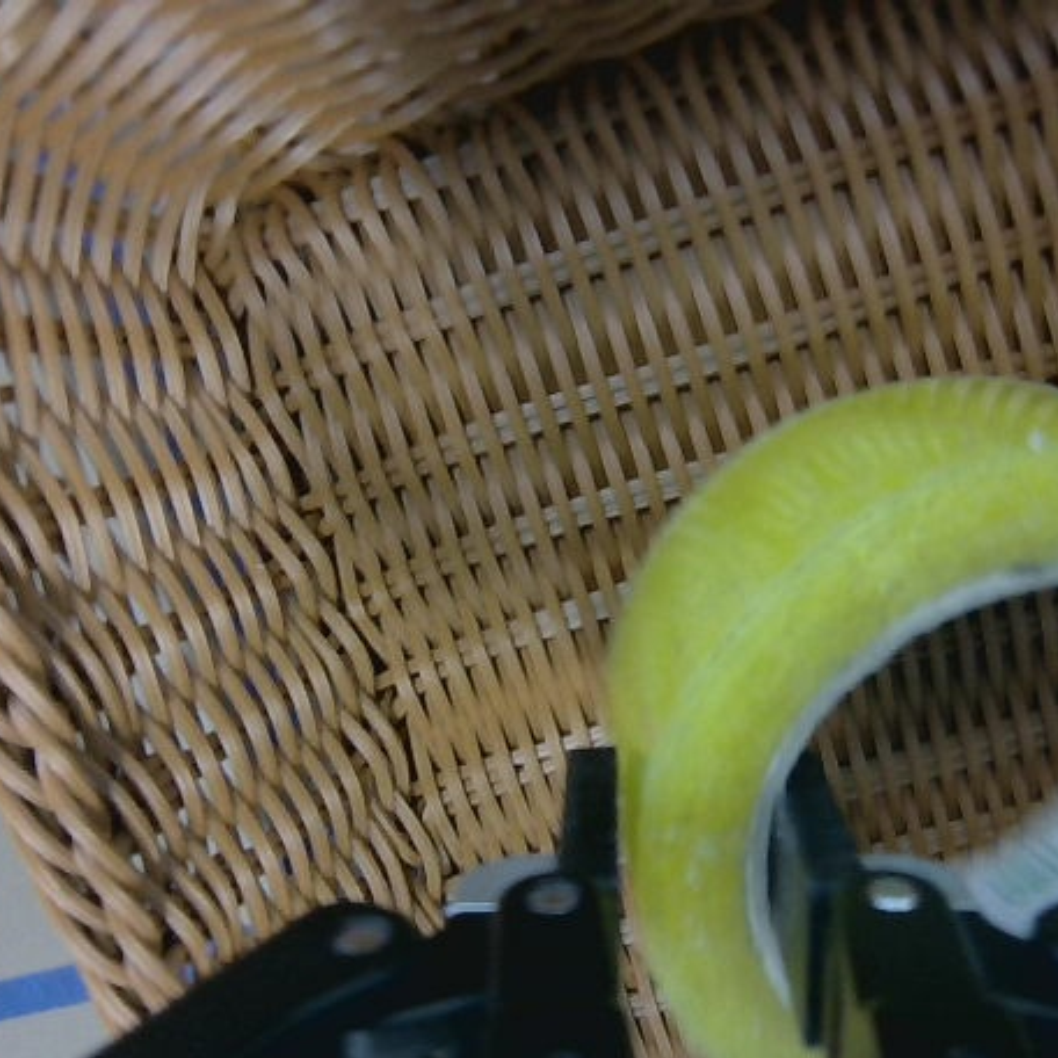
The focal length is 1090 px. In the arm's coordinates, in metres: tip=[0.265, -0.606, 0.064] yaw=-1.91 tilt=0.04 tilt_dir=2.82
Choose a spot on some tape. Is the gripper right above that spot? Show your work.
Tape: pixel (899, 497)
Spot straight below the gripper: (693, 816)
Gap right in the picture ≈ 0.027 m
Gap up in the picture ≈ 0.049 m
Picture right, in the arm's axes = (cos(yaw), sin(yaw)) = (cos(-1.91), sin(-1.91)) = (-0.333, -0.943)
Picture up, in the arm's axes = (-sin(yaw), cos(yaw)) = (0.943, -0.333)
Move = gap right * picture right + gap up * picture up = 0.027 * (-0.333, -0.943) + 0.049 * (0.943, -0.333) = (0.037, -0.042) m
New position = tip + move = (0.265, -0.606) + (0.037, -0.042) = (0.302, -0.648) m
Length of the move = sqrt(0.037^2 + (-0.042)^2) = 0.056 m
Lined up (within 0.02 m)? 0.056 >= 0.02, so no
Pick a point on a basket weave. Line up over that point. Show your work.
Basket weave: pixel (437, 418)
Spot straight below the gripper: (693, 816)
Gap right in the picture ≈ -0.047 m
Gap up in the picture ≈ 0.051 m
Picture right, in the arm's axes = (cos(yaw), sin(yaw)) = (cos(-1.91), sin(-1.91)) = (-0.333, -0.943)
Picture up, in the arm's axes = (-sin(yaw), cos(yaw)) = (0.943, -0.333)
Move = gap right * picture right + gap up * picture up = -0.047 * (-0.333, -0.943) + 0.051 * (0.943, -0.333) = (0.064, 0.027) m
New position = tip + move = (0.265, -0.606) + (0.064, 0.027) = (0.329, -0.579) m
Length of the move = sqrt(0.064^2 + 0.027^2) = 0.069 m
Already lined up (within 0.02 m)? 0.069 >= 0.02, so no
